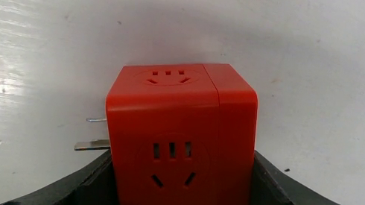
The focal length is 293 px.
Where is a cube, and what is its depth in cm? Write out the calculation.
Position in the image: (181, 140)
Edges: (110, 143), (255, 139)
Span in pixels = √((255 - 110)² + (143 - 139)²) = 145 px
Physical span ≈ 5.6 cm
Distance = focal length × physical span / span in pixels = 293 × 5.6 / 145 = 11.3 cm
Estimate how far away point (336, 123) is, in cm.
23.5
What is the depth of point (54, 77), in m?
0.148
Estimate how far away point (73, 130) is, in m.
0.162
